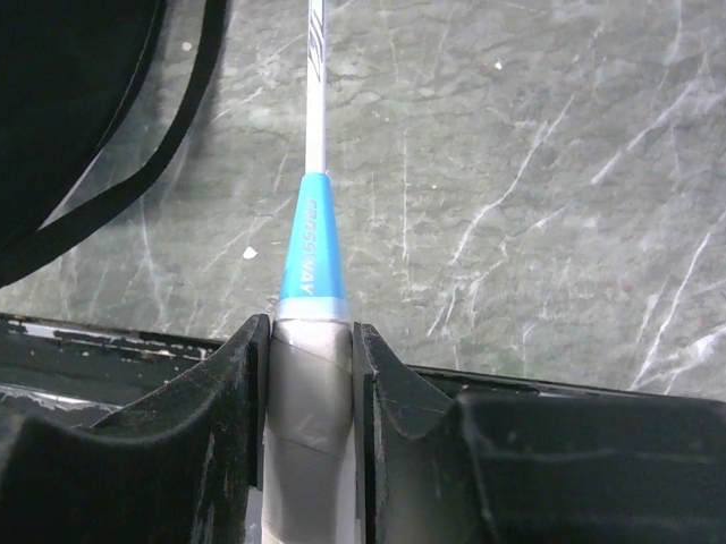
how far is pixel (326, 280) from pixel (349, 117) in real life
230 mm
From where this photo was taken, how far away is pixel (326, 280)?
144 mm
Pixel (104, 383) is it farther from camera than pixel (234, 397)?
yes
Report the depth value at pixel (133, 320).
396 mm
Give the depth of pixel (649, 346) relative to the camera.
341 mm
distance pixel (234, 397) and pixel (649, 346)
333 mm
